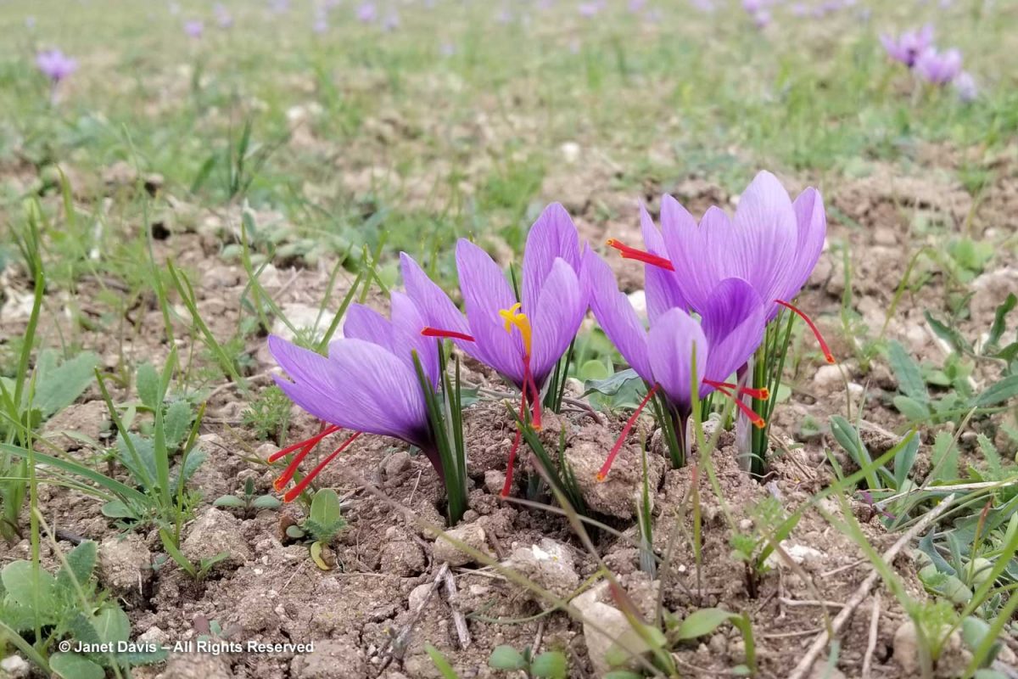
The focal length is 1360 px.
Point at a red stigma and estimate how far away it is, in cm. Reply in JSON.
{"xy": [625, 434], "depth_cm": 31.4}
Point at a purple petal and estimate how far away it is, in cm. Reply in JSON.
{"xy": [355, 388], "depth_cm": 31.7}
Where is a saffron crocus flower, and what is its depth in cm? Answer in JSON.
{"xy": [508, 316], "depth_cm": 31.2}
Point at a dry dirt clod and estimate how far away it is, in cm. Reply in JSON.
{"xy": [546, 566], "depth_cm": 32.2}
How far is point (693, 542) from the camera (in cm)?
31.9
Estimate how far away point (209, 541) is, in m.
0.350
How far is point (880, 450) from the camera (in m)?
0.405
